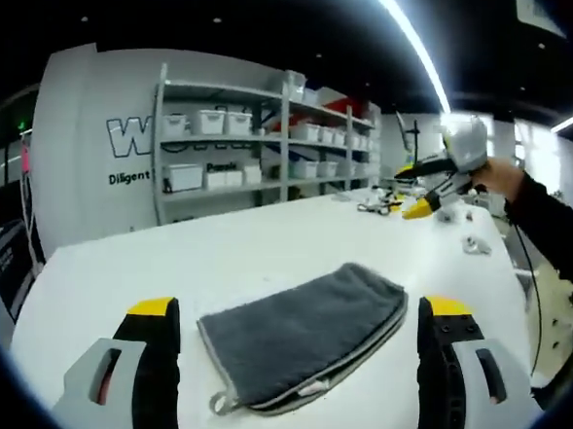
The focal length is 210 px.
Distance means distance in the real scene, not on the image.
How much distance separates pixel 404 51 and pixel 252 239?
3545 millimetres

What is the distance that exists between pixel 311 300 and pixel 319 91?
4.29 m

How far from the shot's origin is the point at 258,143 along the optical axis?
292.7cm

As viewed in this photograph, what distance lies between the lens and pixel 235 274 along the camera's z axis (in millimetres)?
469

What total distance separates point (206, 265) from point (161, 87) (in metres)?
1.83

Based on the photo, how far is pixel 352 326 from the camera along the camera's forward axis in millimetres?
268

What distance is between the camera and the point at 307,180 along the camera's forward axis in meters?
3.00

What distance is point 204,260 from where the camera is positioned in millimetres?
531

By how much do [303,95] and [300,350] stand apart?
3.06 metres

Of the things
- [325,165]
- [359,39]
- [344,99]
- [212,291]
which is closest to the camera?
[212,291]

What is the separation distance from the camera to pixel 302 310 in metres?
0.31

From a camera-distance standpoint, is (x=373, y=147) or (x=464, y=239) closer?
(x=464, y=239)

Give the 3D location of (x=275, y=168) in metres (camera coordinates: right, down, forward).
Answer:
(-0.171, -0.717, 3.196)

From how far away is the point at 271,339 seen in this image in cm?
24.8

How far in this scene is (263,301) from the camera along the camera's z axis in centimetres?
33.5

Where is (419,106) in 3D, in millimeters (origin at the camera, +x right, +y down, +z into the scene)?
(3672, -2999, 4273)

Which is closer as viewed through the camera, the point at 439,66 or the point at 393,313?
the point at 393,313
